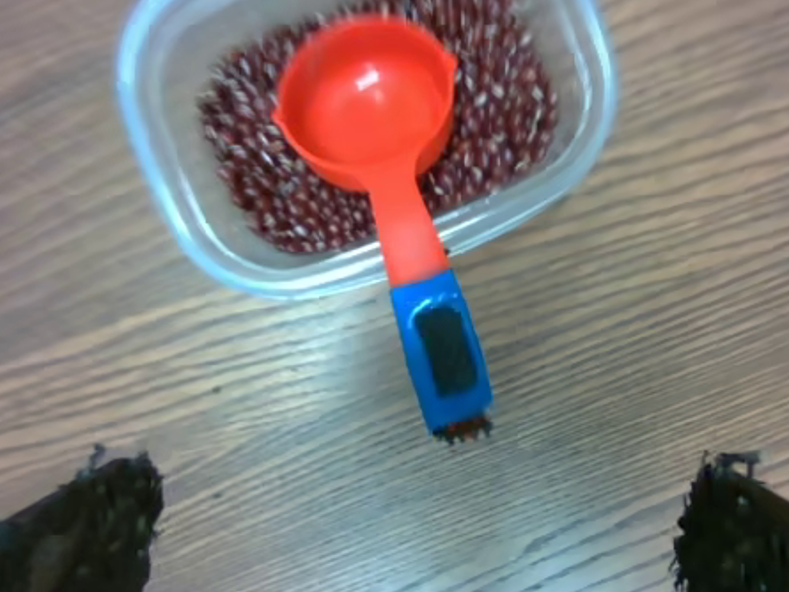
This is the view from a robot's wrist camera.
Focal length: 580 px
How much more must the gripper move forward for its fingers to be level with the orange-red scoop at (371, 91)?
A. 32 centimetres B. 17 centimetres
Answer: B.
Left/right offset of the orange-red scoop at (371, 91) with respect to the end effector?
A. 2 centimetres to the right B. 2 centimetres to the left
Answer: B.
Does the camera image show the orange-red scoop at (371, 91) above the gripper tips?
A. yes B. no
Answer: A.
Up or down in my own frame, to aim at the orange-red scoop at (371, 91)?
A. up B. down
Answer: A.
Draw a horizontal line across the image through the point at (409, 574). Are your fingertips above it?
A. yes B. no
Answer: A.
